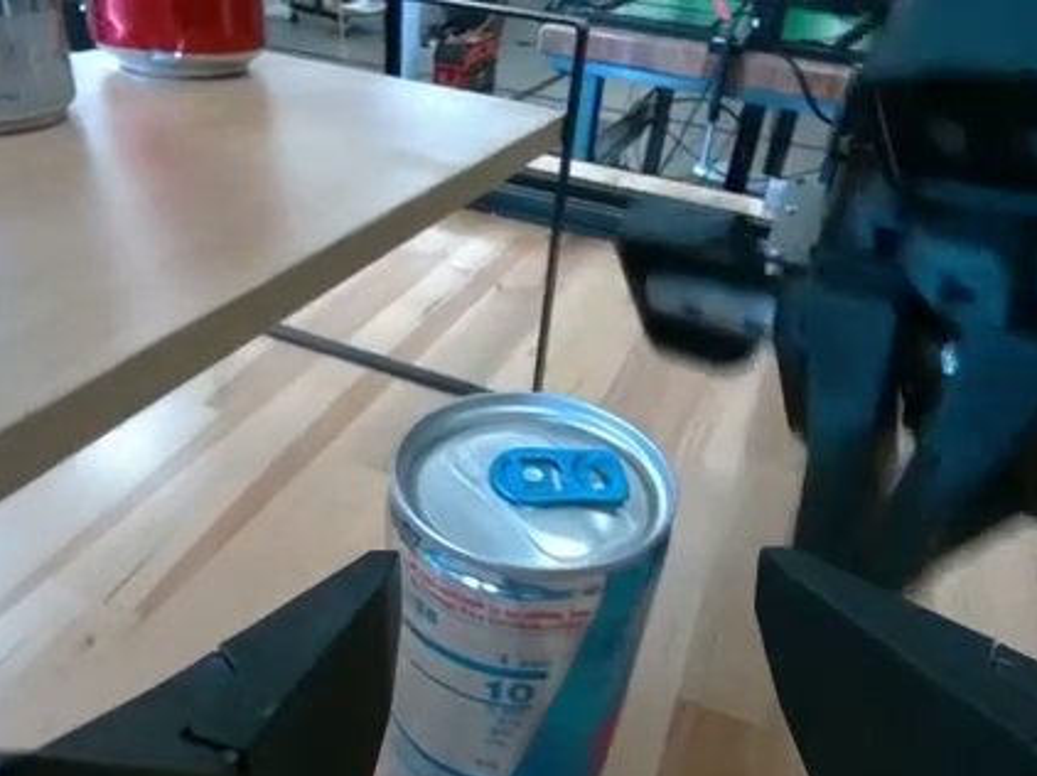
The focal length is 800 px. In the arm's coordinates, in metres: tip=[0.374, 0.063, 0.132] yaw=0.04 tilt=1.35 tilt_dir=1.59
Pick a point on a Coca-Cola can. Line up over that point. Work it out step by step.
Coca-Cola can: pixel (173, 38)
Spot straight below the gripper: (587, 588)
Error right in the picture ≈ -0.142 m
Error up in the picture ≈ 0.247 m
Picture right, in the arm's axes = (cos(yaw), sin(yaw)) = (cos(0.04), sin(0.04)) = (0.999, 0.040)
Picture up, in the arm's axes = (-sin(yaw), cos(yaw)) = (-0.040, 0.999)
Move = error right * picture right + error up * picture up = -0.142 * (0.999, 0.040) + 0.247 * (-0.040, 0.999) = (-0.152, 0.241) m
Target = tip + move = (0.374, 0.063) + (-0.152, 0.241) = (0.222, 0.304) m
Length of the move = sqrt((-0.152)^2 + 0.241^2) = 0.285 m
Already lined up (within 0.02 m)? 0.285 >= 0.02, so no
